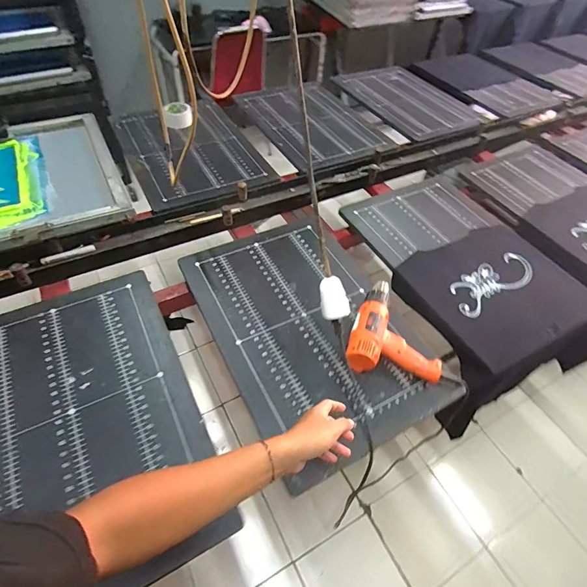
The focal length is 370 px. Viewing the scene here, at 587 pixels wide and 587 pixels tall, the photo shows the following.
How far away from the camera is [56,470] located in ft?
2.067

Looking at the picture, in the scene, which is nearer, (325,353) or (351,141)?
(325,353)

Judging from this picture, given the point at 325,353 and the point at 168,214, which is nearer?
the point at 325,353

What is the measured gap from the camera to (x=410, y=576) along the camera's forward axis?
134.8cm

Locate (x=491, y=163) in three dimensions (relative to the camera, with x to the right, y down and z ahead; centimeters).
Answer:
(70.7, -46.7, 133.3)

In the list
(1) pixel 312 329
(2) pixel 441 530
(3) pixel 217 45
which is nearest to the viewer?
(1) pixel 312 329

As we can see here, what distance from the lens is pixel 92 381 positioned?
74.0 centimetres

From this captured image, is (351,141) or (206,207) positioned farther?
(351,141)

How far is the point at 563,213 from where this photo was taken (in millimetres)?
1181

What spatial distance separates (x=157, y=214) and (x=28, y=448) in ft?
2.087

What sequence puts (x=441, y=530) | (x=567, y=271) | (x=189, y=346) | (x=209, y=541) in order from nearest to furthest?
(x=209, y=541), (x=567, y=271), (x=441, y=530), (x=189, y=346)

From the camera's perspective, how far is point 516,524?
1.481m

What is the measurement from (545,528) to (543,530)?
0.035 ft

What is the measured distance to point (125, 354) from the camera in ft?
2.542

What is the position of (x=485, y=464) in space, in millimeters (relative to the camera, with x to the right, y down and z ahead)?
(803, 716, 1560)

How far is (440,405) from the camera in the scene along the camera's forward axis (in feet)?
2.422

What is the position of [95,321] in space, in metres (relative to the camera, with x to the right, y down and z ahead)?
(-0.436, 0.061, 0.823)

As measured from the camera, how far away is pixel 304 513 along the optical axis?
1.382 meters

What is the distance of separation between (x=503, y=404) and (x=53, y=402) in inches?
70.36

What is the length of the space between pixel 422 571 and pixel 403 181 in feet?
4.573

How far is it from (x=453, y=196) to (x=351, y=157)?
14.27 inches

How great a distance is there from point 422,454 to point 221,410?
0.905 metres

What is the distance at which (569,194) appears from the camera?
1.240 meters
